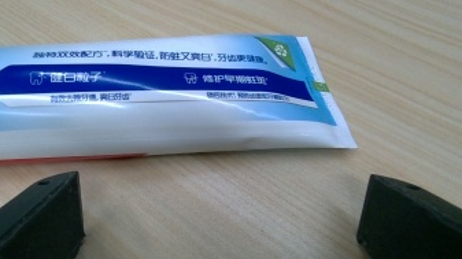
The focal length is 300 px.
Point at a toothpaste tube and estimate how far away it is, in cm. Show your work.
Location: (221, 92)
Edge pixels: (122, 41), (128, 155)
Apparent span = sqrt((128 - 122)^2 + (155 - 41)^2) = 114 px
Physical span: about 4.1 cm
Distance from the camera = focal length * physical span / apparent span = 300 * 4.1 / 114 = 10.8 cm
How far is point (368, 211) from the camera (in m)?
0.081
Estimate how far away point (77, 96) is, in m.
0.095
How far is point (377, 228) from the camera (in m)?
0.078
